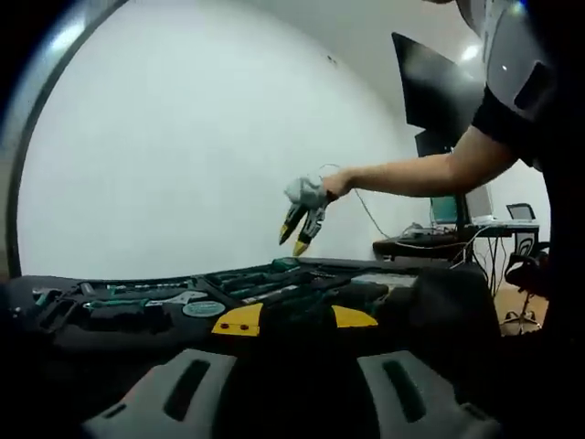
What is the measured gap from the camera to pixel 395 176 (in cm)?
38.5

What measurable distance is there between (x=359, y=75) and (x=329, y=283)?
6.810ft

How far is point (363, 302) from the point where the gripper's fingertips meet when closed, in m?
0.141

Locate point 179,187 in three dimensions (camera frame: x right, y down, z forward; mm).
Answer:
(-373, -102, 531)

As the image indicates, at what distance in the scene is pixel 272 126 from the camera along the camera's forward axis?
2.590 ft

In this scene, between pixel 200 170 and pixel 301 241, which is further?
pixel 200 170

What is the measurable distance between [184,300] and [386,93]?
8.497 feet

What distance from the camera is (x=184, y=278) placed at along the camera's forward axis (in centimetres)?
34.8

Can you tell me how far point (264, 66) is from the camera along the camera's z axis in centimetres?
76.8

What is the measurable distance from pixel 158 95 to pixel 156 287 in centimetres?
63.2

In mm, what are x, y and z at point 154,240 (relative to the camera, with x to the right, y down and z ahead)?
(-429, 66, 465)

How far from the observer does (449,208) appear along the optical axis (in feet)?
2.687

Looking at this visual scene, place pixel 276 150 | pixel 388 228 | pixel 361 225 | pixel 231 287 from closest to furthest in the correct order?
pixel 231 287 → pixel 276 150 → pixel 361 225 → pixel 388 228

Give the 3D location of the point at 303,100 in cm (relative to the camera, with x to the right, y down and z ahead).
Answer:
(4.1, -66.5, 93.9)

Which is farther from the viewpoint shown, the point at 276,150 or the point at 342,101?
the point at 342,101

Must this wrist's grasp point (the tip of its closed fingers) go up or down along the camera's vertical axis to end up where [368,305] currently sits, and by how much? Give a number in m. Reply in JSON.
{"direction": "down", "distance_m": 0.055}

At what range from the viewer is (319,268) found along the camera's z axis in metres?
0.456

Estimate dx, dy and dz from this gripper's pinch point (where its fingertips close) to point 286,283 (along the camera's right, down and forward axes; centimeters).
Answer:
(-1.6, 6.9, 21.8)

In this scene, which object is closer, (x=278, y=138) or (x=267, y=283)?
(x=267, y=283)

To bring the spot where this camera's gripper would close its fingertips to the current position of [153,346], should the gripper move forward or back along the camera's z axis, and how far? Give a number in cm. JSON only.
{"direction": "back", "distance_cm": 5.2}

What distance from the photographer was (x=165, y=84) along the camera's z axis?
455 mm

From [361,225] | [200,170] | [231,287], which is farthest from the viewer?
[361,225]

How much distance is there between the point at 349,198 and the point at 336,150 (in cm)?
29.9

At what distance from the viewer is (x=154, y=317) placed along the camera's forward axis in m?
0.151

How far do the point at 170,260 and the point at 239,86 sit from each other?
2.437 ft

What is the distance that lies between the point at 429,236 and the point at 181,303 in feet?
4.481

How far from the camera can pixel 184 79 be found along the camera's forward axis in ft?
1.657
